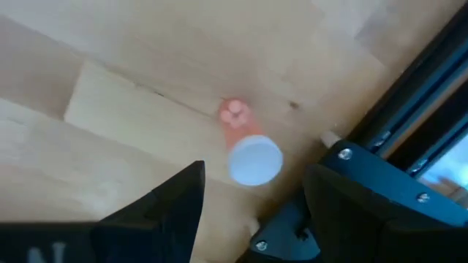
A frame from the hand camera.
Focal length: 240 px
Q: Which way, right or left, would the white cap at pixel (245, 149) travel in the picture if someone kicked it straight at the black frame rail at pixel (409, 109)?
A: right
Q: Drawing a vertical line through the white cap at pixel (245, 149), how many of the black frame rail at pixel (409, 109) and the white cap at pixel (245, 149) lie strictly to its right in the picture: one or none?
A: one
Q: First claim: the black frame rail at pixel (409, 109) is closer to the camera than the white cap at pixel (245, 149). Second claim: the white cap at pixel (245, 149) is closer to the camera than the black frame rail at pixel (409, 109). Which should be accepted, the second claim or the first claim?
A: the second claim
